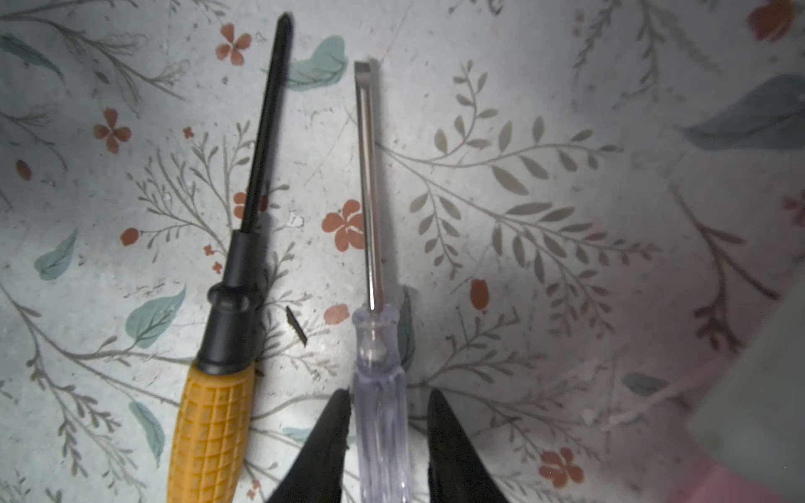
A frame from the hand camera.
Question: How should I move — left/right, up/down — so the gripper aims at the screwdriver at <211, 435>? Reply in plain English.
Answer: The planar move that aligns the end effector with the screwdriver at <211, 435> is 5.5 centimeters to the left and 0.3 centimeters down.

